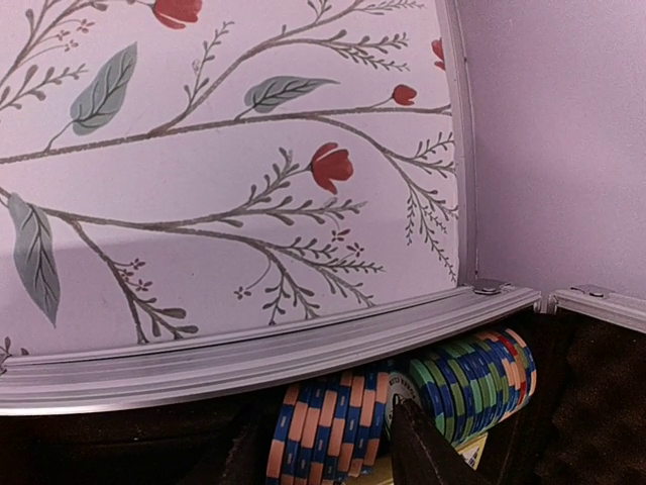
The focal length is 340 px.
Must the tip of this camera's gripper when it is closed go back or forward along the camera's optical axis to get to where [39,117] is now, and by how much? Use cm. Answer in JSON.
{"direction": "back", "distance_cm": 2.0}

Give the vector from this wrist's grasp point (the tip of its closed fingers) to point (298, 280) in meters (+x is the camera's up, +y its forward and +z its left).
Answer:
(0.040, 0.017, 0.010)

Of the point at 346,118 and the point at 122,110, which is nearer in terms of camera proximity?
the point at 122,110

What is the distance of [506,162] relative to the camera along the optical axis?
17.9cm

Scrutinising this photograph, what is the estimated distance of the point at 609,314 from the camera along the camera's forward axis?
0.090 metres

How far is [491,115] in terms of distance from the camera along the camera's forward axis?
0.599 feet

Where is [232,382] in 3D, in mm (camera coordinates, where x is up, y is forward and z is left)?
(-34, 76, 22)

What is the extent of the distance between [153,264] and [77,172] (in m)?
0.036

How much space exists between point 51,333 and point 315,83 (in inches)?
4.61

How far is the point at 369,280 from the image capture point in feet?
0.398

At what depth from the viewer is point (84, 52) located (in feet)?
0.249

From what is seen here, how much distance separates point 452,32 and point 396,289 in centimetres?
16.8

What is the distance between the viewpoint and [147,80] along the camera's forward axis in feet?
0.280

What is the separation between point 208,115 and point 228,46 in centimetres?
2.4

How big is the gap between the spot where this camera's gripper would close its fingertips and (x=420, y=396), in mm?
28

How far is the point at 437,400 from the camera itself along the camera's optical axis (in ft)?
0.300

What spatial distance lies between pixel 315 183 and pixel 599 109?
140 millimetres

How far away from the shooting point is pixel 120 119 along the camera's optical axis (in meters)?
0.084

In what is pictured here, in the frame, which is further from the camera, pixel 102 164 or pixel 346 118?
pixel 346 118

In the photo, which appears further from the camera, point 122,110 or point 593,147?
point 593,147

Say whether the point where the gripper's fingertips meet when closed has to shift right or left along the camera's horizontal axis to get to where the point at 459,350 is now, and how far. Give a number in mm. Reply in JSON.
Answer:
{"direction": "right", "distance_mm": 44}

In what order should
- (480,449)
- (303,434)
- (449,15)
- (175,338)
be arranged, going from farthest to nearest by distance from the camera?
1. (449,15)
2. (480,449)
3. (175,338)
4. (303,434)

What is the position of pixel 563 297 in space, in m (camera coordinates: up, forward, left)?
(-0.022, 0.110, -0.093)

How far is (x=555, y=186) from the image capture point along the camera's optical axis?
0.494 ft

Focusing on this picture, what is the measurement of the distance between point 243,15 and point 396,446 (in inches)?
5.53

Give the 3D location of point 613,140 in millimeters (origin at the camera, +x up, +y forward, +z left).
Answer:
(46, 116, -133)

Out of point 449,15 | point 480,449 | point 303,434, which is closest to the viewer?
point 303,434
